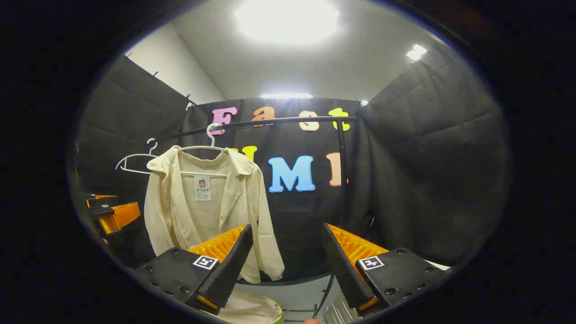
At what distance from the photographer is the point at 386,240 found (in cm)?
73.5

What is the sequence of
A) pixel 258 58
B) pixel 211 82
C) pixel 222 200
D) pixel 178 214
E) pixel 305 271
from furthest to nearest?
pixel 211 82 → pixel 258 58 → pixel 305 271 → pixel 222 200 → pixel 178 214

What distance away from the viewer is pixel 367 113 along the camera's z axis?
3.658ft

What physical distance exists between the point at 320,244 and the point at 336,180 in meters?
0.621

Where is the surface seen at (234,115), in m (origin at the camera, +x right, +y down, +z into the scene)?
(-0.524, -0.540, 1.223)

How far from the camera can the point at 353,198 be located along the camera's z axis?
1.062m

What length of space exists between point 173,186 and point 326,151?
1.081m

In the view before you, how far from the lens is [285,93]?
8.284 feet

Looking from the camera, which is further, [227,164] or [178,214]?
[227,164]

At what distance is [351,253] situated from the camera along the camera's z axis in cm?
8.2

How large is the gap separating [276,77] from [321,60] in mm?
849

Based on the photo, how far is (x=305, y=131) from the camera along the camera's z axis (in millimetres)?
1204

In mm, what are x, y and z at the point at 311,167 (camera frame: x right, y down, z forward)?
(172, 14, 1128)

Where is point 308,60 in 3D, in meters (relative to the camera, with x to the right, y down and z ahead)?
(0.301, -1.854, 1.650)

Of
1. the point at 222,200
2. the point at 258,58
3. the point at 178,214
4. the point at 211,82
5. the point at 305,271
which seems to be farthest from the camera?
the point at 211,82

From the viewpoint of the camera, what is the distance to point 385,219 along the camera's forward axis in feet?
2.606

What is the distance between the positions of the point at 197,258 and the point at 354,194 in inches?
46.49

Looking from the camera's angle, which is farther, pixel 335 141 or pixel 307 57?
pixel 307 57

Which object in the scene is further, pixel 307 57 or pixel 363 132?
pixel 307 57

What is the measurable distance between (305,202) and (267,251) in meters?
0.641

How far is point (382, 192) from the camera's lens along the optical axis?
882 mm

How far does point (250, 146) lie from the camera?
1.153 meters

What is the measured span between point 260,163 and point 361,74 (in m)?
2.404
